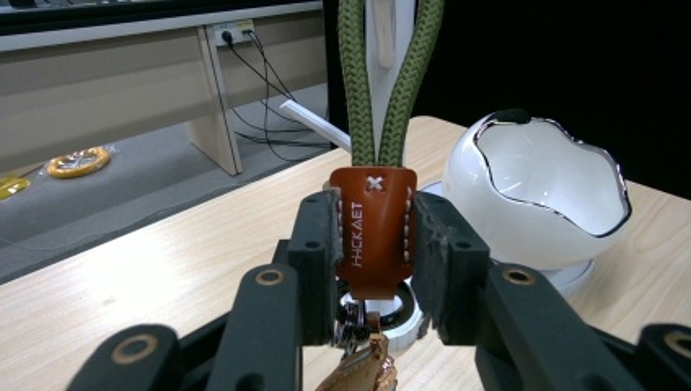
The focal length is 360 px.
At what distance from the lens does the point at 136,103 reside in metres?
1.305

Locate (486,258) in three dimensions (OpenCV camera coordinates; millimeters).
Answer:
(29, 13, 73)

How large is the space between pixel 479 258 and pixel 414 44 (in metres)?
0.064

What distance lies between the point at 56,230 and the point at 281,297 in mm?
1770

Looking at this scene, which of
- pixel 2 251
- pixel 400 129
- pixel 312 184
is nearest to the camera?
pixel 400 129

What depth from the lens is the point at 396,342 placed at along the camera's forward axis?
0.237m

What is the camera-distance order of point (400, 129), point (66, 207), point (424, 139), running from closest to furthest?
point (400, 129) < point (424, 139) < point (66, 207)

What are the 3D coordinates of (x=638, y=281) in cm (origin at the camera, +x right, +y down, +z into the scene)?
(23.8, 6.9, 28.5)

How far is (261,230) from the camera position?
0.357m

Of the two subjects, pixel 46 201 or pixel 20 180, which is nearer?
pixel 46 201

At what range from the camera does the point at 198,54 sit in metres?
1.356

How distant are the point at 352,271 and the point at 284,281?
33 mm

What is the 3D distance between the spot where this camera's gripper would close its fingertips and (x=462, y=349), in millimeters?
175

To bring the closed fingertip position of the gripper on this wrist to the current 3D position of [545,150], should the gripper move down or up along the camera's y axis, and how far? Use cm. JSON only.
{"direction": "up", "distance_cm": 4.6}

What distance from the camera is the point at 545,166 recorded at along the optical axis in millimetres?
309

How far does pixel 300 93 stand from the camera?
67.53 inches

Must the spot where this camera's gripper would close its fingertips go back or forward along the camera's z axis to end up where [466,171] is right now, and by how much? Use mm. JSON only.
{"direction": "forward", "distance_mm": 144}

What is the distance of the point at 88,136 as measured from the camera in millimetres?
1265

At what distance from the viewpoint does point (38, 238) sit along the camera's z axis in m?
1.371

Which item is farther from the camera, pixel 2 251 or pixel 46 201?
pixel 46 201

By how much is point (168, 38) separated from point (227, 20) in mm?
220

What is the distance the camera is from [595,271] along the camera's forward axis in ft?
0.970

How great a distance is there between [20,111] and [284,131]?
117.6cm

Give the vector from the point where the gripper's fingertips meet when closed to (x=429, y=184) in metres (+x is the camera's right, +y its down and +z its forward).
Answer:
(0.083, -0.020, 0.280)

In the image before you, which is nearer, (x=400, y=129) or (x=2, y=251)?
(x=400, y=129)

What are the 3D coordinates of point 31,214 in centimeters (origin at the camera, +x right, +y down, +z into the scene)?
(-134.5, 7.9, 150.3)

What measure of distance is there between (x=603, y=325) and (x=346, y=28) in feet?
0.913
